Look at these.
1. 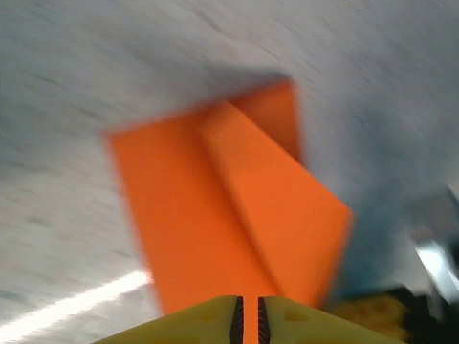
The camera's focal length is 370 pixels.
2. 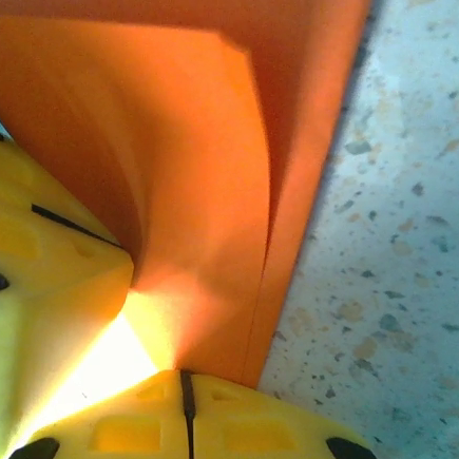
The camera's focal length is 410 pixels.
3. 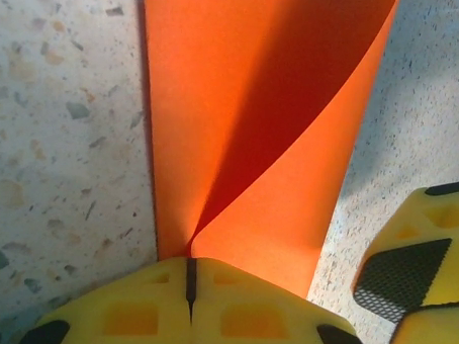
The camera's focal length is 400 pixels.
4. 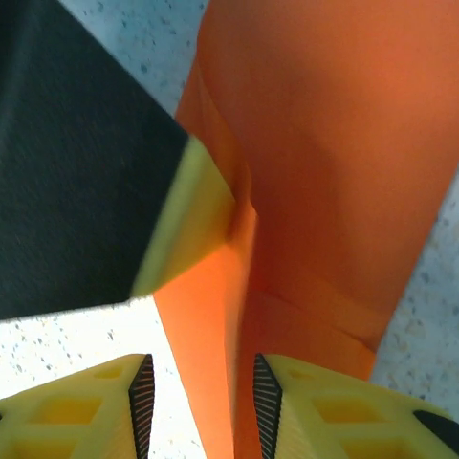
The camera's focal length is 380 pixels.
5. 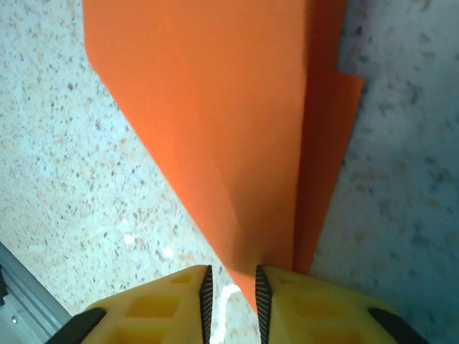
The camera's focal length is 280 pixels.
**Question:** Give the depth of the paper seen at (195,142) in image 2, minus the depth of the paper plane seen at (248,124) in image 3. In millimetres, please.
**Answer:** -26

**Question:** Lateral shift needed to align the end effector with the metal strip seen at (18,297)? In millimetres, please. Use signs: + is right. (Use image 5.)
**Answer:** -242

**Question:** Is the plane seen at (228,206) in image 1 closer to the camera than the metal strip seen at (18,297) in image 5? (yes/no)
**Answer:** yes

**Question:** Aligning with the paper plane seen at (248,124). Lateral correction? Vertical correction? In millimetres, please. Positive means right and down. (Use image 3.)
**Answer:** (13, -32)

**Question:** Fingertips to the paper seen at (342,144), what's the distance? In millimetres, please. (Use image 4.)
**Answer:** 79

